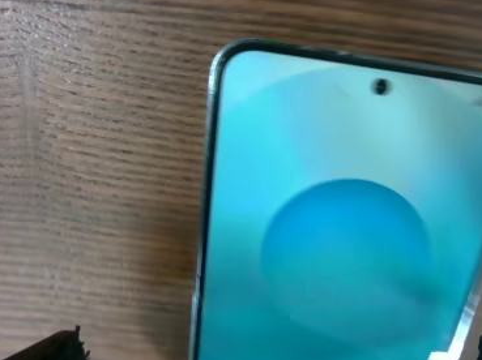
up-down alignment to the phone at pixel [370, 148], tool frame: 4.2 centimetres up
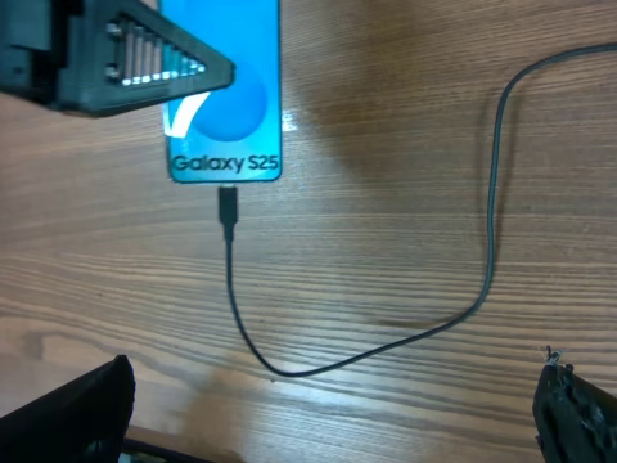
up-down alignment to the phone, tool frame: 2.6 centimetres up
